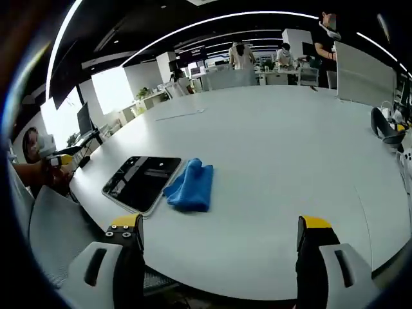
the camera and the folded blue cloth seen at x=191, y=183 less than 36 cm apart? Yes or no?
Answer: yes
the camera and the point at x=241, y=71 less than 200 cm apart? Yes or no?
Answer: yes
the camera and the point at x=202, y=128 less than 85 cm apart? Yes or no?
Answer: yes
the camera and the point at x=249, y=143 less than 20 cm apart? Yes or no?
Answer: no
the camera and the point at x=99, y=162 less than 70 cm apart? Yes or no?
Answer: yes
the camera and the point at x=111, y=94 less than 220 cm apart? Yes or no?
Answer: no
